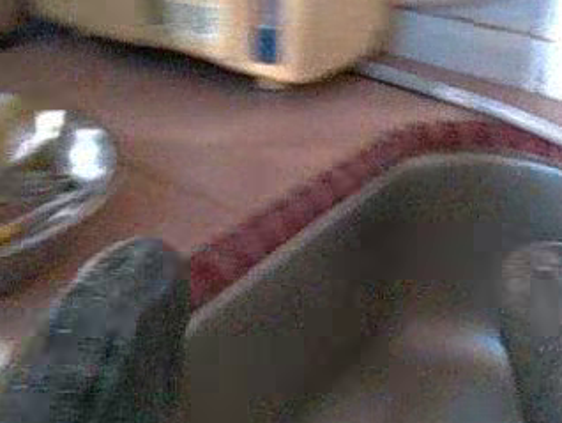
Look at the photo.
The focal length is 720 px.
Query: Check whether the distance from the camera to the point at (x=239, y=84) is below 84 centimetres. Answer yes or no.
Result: Yes
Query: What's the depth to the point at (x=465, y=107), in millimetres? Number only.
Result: 442
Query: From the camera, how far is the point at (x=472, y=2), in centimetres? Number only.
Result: 48.4
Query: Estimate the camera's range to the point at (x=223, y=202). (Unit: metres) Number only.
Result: 0.321
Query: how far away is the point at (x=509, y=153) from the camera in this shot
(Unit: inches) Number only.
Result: 16.1
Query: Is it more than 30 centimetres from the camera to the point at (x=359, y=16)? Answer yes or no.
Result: Yes
